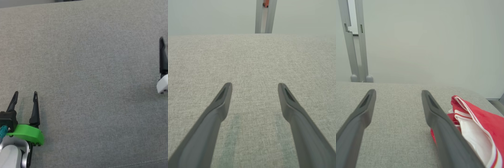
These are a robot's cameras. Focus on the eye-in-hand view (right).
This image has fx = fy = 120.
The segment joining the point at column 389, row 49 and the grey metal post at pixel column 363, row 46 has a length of 134 mm.
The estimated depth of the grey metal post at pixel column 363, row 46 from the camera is 531 mm.
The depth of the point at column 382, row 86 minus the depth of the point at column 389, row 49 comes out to -222 mm.
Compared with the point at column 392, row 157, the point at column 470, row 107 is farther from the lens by 42 mm.
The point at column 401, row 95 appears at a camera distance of 315 mm.
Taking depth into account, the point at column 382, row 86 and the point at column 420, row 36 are 347 mm apart.
